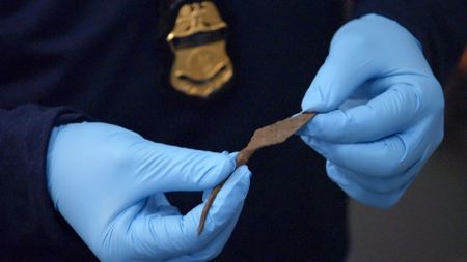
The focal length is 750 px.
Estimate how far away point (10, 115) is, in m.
0.464
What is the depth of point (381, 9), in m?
0.577
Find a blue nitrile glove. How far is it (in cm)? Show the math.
Pixel: (375, 110)
Endpoints: (375, 15), (375, 205)
Apparent size = 205 - 15 = 190 px
Actual size ≈ 13.5 cm
Depth = focal length * actual size / apparent size = 750 * 13.5 / 190 = 53.3 cm
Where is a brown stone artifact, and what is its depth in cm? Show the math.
Pixel: (257, 143)
Endpoints: (198, 226), (307, 112)
Apparent size = sqrt((307 - 198)^2 + (226 - 112)^2) = 158 px
Actual size ≈ 9.8 cm
Depth = focal length * actual size / apparent size = 750 * 9.8 / 158 = 46.5 cm
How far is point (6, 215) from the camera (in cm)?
46.8
